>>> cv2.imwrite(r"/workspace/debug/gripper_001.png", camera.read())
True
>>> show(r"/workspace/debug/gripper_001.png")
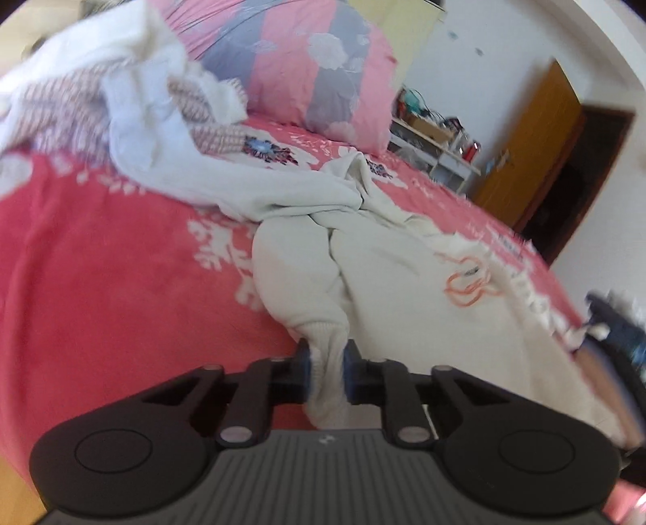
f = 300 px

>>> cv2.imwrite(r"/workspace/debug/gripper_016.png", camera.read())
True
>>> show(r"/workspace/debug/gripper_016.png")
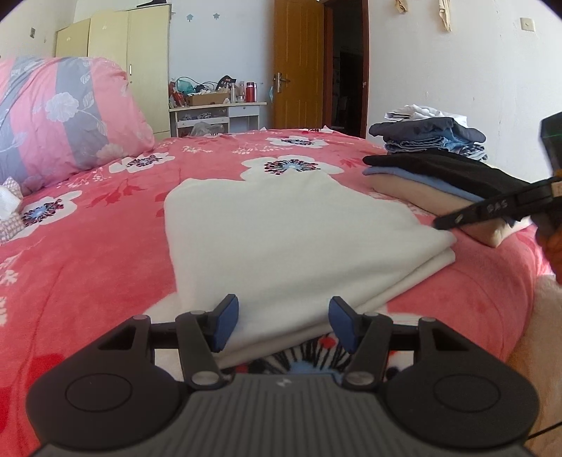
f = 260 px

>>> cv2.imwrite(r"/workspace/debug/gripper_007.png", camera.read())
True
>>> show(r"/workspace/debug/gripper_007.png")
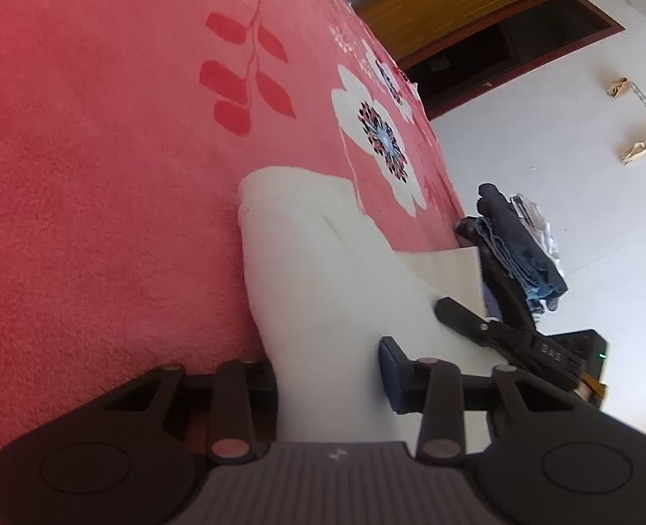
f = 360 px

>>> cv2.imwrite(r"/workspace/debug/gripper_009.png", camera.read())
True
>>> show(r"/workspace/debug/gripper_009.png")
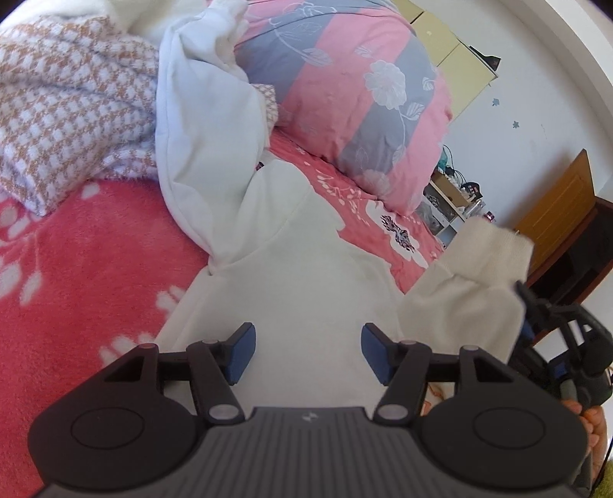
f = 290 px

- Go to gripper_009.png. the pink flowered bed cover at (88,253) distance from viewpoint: 0.126 m
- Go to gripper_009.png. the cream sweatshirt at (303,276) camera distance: 0.247 m
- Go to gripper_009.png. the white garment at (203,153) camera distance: 0.231 m
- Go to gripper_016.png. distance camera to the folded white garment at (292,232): 0.208 m
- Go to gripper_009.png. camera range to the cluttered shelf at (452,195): 1.903 m
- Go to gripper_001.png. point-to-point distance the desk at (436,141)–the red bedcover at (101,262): 2.336 m
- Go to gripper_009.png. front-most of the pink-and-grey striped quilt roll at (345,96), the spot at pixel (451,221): the pink-and-grey striped quilt roll at (345,96)
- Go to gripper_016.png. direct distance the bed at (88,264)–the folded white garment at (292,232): 0.229 m
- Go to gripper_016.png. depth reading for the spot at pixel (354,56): 2.396 m
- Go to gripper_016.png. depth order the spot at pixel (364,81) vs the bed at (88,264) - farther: the spot at pixel (364,81)
